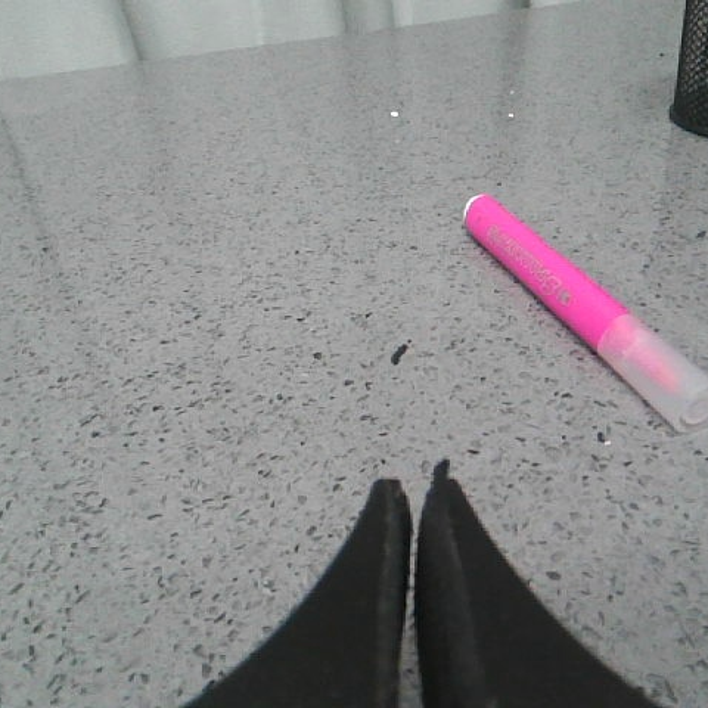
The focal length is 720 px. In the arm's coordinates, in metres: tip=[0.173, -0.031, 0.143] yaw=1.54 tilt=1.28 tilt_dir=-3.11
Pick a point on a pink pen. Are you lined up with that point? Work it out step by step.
Pink pen: at (586, 309)
Spot straight below the gripper: (442, 671)
Gap right in the picture ~ 0.047 m
Gap up in the picture ~ 0.104 m
Picture right, in the arm's axes = (cos(yaw), sin(yaw)) = (cos(1.54), sin(1.54)) = (0.031, 1.000)
Picture up, in the arm's axes = (-sin(yaw), cos(yaw)) = (-1.000, 0.031)
Move = gap right * picture right + gap up * picture up = 0.047 * (0.031, 1.000) + 0.104 * (-1.000, 0.031) = (-0.103, 0.050) m
Target = tip + move = (0.173, -0.031) + (-0.103, 0.050) = (0.070, 0.019) m
Length of the move = sqrt((-0.103)**2 + 0.050**2) = 0.114 m
Lined up (within 0.02 m)? 0.114 >= 0.02, so no
